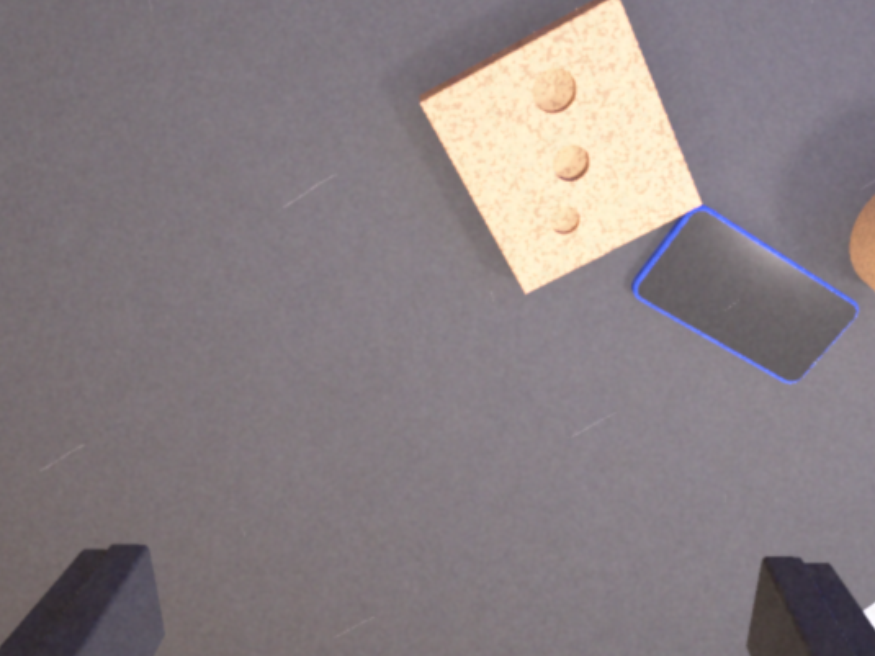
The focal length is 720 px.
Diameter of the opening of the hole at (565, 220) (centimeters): 1.8 centimeters
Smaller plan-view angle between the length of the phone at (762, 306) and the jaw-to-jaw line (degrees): 32°
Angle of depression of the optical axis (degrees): 61°
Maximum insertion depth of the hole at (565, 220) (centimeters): 0.6 centimeters
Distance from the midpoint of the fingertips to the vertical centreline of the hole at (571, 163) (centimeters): 8.9 centimeters
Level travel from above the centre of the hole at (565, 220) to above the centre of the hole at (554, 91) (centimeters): 7.7 centimeters
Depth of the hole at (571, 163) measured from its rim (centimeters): 0.9 centimeters
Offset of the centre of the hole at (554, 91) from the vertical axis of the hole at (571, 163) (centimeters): 4.3 centimeters
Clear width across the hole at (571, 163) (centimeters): 2.2 centimeters
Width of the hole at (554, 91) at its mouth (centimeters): 2.5 centimeters
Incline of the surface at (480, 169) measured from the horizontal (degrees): 0°
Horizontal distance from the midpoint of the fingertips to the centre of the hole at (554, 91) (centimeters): 8.0 centimeters
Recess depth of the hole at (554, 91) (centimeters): 0.9 centimeters
